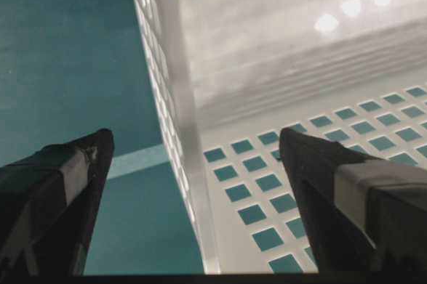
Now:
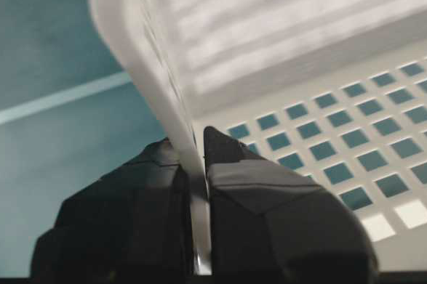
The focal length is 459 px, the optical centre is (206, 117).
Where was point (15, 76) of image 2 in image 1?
out of view
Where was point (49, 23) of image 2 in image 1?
out of view
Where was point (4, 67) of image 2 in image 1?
out of view
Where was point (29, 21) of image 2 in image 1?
out of view
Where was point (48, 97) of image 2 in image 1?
out of view
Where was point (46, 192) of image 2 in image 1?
out of view
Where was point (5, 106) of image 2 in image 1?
out of view
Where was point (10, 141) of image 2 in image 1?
out of view
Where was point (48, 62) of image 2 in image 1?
out of view
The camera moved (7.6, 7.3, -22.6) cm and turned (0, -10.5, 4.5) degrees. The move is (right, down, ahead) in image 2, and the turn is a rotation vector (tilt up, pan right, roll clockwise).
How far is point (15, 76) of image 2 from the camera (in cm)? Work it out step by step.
Match in image 1: out of view, so can't triangulate
Estimated depth ≈ 45.6 cm
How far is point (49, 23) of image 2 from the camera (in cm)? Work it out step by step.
Match in image 1: out of view, so can't triangulate
Estimated depth ≈ 43.7 cm
